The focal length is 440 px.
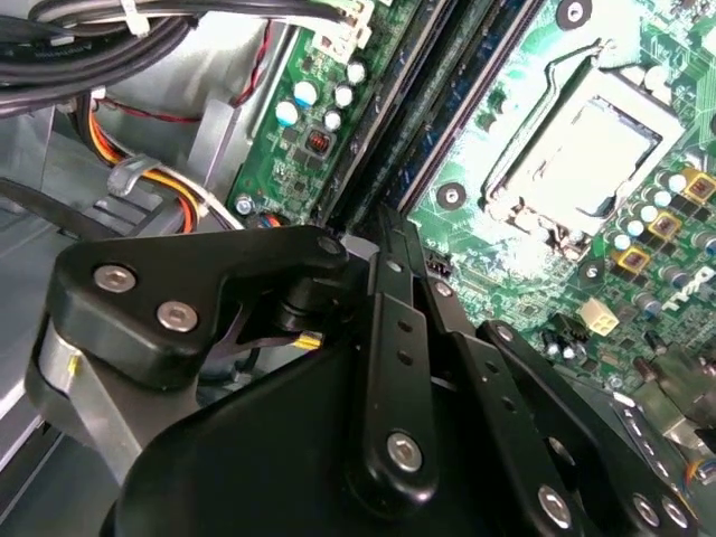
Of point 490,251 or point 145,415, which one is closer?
point 145,415

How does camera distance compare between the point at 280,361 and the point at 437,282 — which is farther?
the point at 280,361

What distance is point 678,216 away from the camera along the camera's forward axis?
0.181 metres

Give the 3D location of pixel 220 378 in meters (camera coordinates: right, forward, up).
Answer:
(-0.075, 0.243, -0.062)

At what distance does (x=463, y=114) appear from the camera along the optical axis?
161 mm

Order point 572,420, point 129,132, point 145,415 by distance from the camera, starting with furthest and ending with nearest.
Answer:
point 129,132 → point 572,420 → point 145,415

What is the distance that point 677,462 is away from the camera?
8.10 inches

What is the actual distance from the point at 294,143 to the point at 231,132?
0.091 feet

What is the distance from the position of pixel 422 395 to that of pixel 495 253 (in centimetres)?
13.3

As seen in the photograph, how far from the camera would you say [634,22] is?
0.492 feet

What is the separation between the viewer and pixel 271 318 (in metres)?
0.111

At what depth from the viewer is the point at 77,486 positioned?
171 millimetres

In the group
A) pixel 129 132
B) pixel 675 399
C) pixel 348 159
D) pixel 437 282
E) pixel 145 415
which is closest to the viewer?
pixel 145 415

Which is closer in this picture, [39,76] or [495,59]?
[39,76]

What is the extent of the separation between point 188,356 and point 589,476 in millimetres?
79

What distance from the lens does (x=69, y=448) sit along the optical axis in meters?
0.177

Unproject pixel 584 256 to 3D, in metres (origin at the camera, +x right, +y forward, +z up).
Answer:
(0.099, 0.191, 0.004)

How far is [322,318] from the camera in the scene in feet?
0.371

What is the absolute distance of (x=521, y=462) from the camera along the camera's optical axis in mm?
69

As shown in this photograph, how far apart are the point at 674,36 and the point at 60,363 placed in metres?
0.202

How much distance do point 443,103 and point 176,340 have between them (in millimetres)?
128

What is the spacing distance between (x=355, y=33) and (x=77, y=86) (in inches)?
3.07

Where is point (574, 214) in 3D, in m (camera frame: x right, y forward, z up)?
(0.089, 0.179, 0.021)
